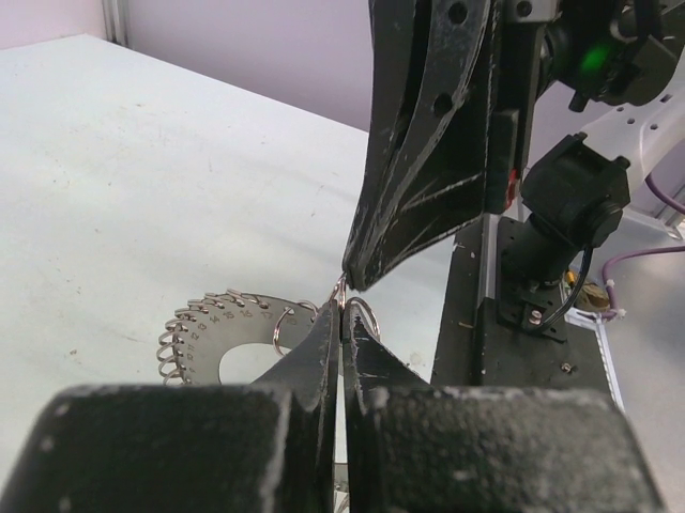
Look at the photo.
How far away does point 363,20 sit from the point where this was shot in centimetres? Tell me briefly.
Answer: 65.5cm from the camera.
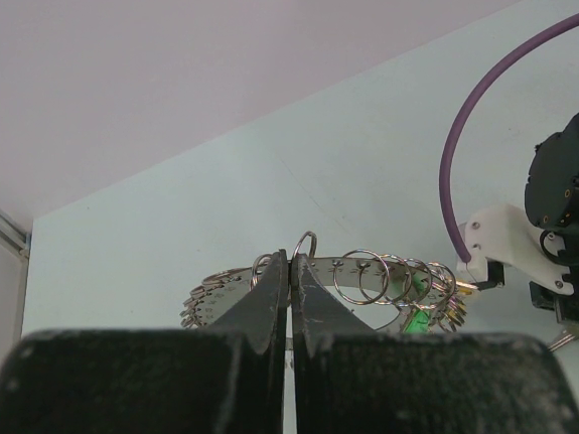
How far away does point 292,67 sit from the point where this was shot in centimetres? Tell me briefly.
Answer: 69.6cm from the camera.
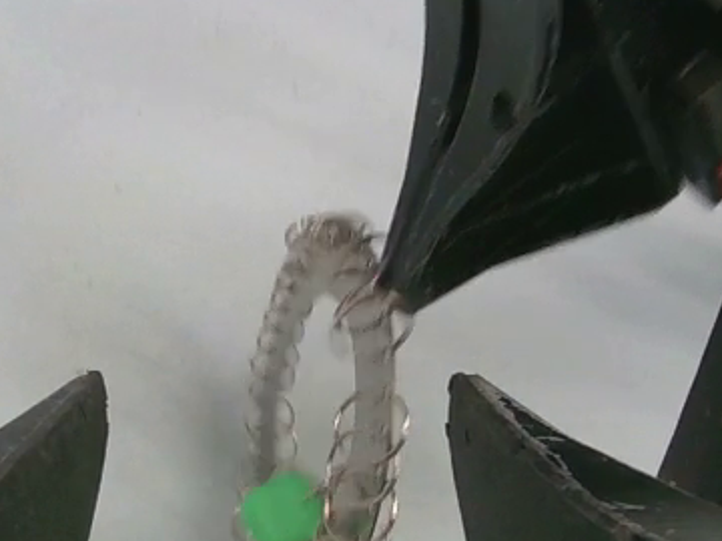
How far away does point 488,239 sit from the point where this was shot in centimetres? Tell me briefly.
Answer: 21.2cm from the camera.
